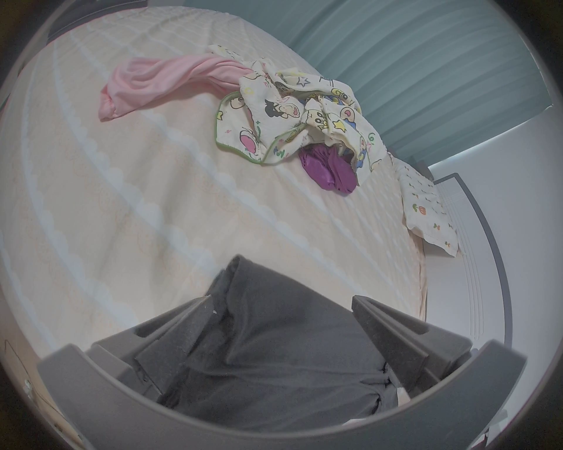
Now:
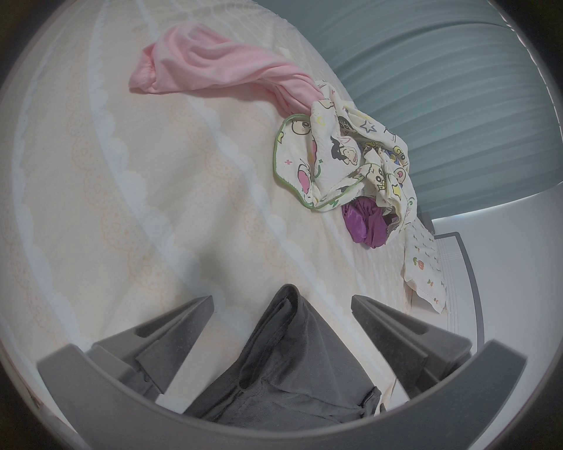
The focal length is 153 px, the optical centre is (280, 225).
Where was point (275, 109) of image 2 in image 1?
[212, 95]
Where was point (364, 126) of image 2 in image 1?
[299, 82]
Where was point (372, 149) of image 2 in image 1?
[311, 99]
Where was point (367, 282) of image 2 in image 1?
[351, 227]
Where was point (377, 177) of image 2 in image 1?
[317, 120]
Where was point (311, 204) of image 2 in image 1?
[259, 159]
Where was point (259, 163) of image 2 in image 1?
[202, 138]
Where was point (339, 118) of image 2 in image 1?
[275, 83]
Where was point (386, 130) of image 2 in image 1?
[322, 78]
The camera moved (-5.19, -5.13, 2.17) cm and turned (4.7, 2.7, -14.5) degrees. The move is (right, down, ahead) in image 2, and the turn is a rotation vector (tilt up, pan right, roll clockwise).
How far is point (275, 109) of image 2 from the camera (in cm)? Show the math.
In image 1: (212, 95)
Lens distortion: too large to triangulate
Estimated depth ≈ 16.3 cm
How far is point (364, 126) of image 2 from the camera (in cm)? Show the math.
In image 1: (299, 82)
Lens distortion: too large to triangulate
Estimated depth ≈ 19.1 cm
